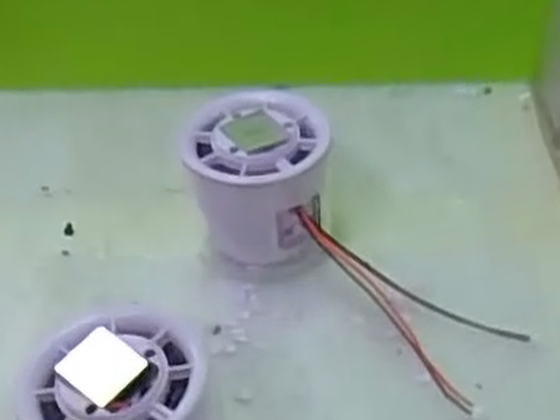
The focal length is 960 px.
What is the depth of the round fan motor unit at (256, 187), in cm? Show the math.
Edge pixels: (257, 89), (256, 265)
True span ~ 7.0 cm
Span in the image = sqrt((257 - 256)**2 + (265 - 89)**2) = 176 px
Depth = focal length * true span / span in the image = 960 * 7.0 / 176 = 38.2 cm
